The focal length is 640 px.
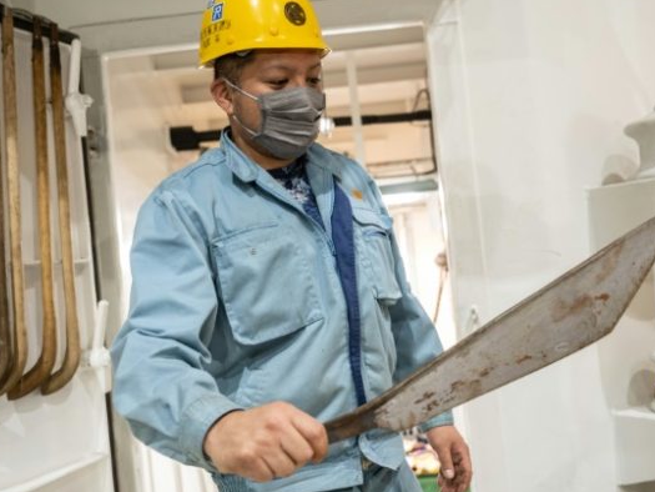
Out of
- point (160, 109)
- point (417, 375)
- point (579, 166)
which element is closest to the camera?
point (417, 375)

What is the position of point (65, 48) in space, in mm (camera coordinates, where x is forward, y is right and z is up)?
(1666, -681, 514)

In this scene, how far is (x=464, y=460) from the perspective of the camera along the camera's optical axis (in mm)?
1183

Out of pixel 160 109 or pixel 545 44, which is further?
pixel 160 109

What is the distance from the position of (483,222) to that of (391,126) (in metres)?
2.57

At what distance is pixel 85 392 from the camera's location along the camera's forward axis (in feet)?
5.50

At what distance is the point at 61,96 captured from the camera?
1634 mm

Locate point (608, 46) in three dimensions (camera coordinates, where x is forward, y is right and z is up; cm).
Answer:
(164, 72, 51)

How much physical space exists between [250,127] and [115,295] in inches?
35.1

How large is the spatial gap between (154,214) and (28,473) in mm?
879

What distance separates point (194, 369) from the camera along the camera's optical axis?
2.77ft

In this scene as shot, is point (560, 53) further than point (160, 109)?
No

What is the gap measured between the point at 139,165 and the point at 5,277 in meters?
1.04

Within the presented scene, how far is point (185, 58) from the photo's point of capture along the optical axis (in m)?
2.93

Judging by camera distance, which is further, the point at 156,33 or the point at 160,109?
the point at 160,109

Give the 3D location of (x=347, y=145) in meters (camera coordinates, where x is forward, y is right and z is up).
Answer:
(4.47, 0.14, 0.70)

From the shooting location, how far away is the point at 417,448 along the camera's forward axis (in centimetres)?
325

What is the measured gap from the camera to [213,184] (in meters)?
1.07

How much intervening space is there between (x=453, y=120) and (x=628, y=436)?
95 cm

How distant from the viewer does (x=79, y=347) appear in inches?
62.4

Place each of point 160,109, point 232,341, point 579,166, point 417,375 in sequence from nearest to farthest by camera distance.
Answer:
point 417,375 < point 232,341 < point 579,166 < point 160,109

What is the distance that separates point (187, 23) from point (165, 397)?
1.22 meters

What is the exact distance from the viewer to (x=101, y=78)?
69.5 inches
